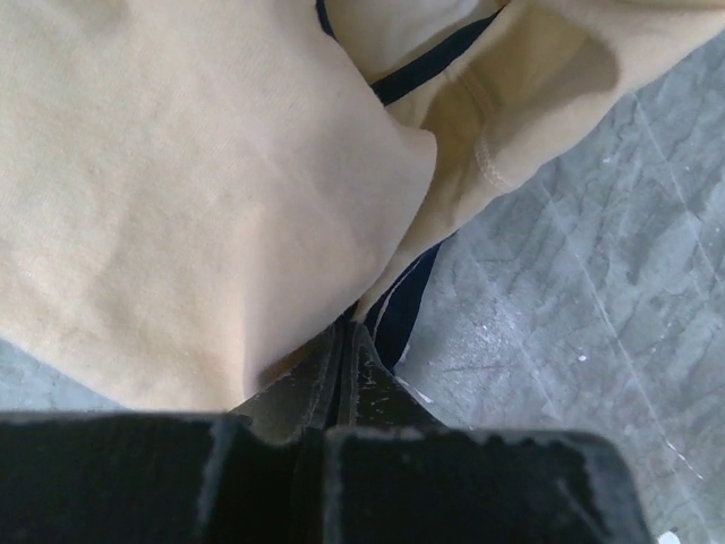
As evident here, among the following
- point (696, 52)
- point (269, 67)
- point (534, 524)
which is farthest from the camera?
point (696, 52)

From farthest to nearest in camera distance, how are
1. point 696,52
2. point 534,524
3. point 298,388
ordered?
1. point 696,52
2. point 298,388
3. point 534,524

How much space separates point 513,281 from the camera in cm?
15.6

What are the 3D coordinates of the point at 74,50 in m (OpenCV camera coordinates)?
(-0.074, -0.057, 0.125)

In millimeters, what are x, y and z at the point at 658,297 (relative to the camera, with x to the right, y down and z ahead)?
(95, 8, 155)

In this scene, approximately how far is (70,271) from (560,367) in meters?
0.154

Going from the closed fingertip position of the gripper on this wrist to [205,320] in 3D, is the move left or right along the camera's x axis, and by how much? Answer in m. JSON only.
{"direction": "left", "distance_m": 0.041}

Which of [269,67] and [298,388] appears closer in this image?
[298,388]

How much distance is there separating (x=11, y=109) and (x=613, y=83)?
0.529 feet

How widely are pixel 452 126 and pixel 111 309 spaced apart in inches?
4.42

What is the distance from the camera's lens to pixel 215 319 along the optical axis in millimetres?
141

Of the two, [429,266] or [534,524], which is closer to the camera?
[534,524]

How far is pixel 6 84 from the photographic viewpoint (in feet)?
0.415

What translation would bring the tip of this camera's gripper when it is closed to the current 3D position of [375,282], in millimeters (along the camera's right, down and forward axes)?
(8, -15, 0)

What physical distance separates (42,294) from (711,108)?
0.662 feet

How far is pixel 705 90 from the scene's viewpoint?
0.140 m

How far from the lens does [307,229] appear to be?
128mm

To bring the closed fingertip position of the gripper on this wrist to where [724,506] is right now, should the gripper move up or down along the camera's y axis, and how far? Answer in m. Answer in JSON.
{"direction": "down", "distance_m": 0.066}

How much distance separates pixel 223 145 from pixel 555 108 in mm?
91

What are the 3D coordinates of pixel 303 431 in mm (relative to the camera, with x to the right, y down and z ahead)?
(-8, 23, 69)

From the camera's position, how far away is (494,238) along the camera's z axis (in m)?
0.153

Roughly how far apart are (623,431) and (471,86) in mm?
126

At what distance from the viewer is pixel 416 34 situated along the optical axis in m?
0.138

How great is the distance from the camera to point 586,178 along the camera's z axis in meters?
0.147

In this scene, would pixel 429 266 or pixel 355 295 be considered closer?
pixel 355 295

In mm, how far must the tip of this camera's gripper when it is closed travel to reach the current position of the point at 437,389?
40

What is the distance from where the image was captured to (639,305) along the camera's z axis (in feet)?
0.510
